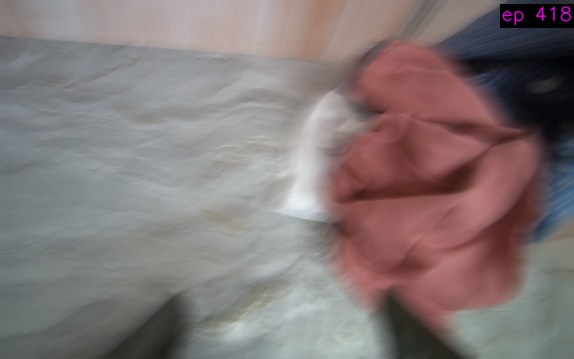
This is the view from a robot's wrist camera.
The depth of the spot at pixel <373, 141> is 0.219 m.
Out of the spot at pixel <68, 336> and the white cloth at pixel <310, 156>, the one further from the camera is the white cloth at pixel <310, 156>.
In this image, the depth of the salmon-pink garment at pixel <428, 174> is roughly 0.191 m.
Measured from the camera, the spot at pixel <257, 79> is 0.348 m away.
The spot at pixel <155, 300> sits 0.162 m from the camera.
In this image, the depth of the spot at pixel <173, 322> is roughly 0.082 m.
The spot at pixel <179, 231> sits 0.192 m from the camera.
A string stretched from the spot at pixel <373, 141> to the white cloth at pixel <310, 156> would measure 0.079 m.
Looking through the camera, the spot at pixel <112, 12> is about 0.266 m away.
